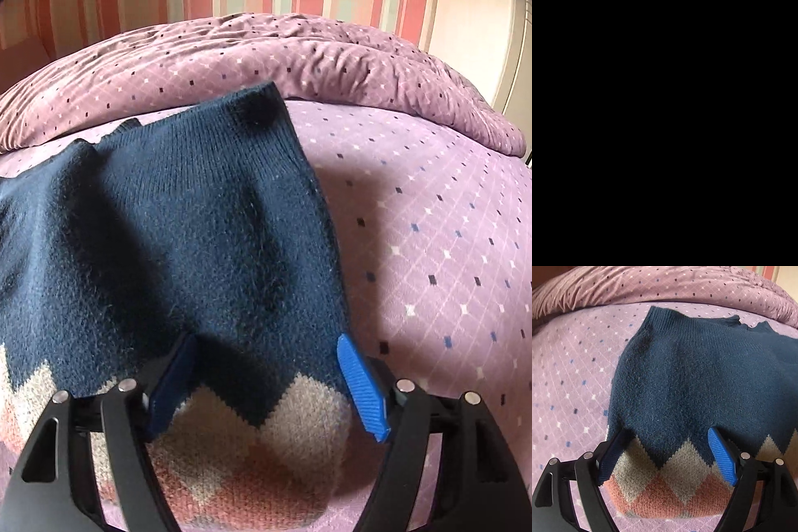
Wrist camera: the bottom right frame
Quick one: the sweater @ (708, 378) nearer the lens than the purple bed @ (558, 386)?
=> yes
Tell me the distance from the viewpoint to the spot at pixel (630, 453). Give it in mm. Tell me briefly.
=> In this image, the depth of the spot at pixel (630, 453) is roughly 95 mm.
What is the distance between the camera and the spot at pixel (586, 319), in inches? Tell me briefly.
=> Seen from the camera, the spot at pixel (586, 319) lies at a depth of 10.7 in.
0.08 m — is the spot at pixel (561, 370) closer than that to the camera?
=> no
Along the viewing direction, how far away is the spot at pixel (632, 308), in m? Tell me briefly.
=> Relative to the camera, the spot at pixel (632, 308) sits at a depth of 0.295 m.
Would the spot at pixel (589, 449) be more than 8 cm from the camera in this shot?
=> yes
